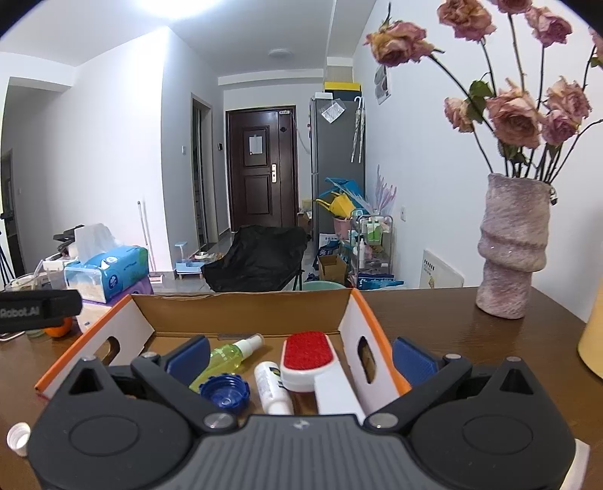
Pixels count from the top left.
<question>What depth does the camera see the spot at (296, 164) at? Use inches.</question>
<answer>~172.7 inches</answer>
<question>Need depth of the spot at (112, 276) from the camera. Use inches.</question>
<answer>~14.1 inches</answer>
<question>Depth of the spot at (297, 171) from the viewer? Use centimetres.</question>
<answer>~442.4 centimetres</answer>
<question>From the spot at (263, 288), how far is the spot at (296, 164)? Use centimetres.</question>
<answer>~344.1 centimetres</answer>
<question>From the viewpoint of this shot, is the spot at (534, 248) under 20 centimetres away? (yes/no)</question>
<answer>No</answer>
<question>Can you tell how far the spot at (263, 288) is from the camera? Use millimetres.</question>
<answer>~1497 millimetres</answer>
